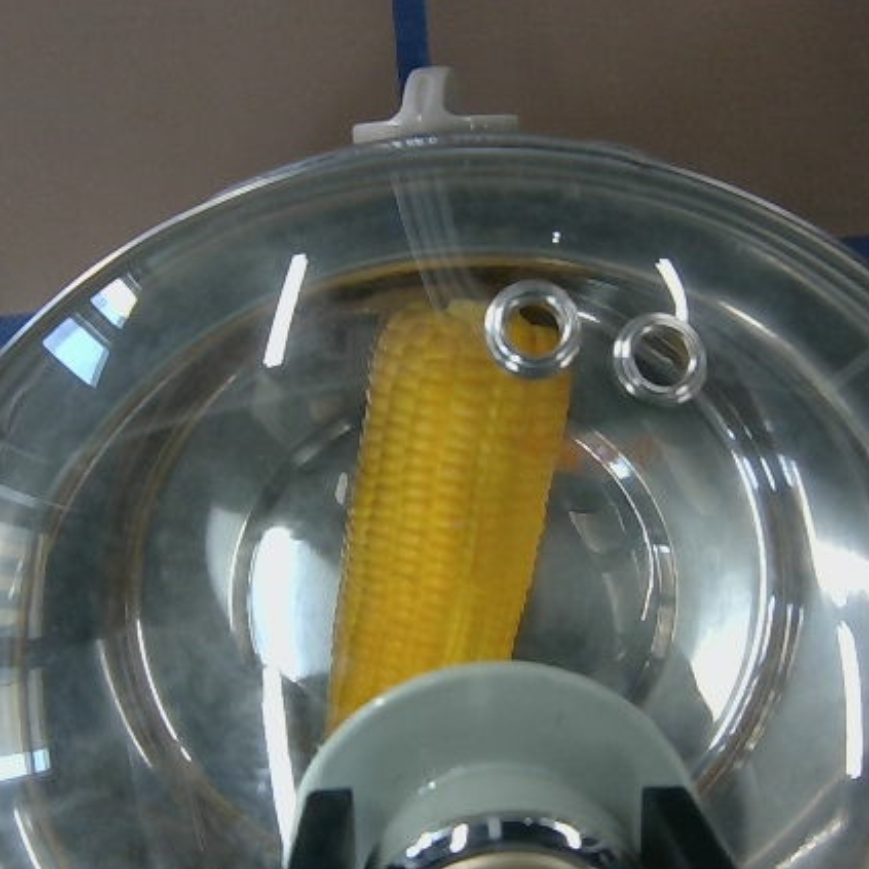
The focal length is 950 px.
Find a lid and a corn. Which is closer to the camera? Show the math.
Lid: pixel (806, 555), depth ≈ 25.1 cm
Corn: pixel (459, 436), depth ≈ 22.4 cm
Depths: 22.4 < 25.1
Answer: corn
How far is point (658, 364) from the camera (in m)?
0.219
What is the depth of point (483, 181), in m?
0.182
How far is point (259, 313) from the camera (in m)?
0.198
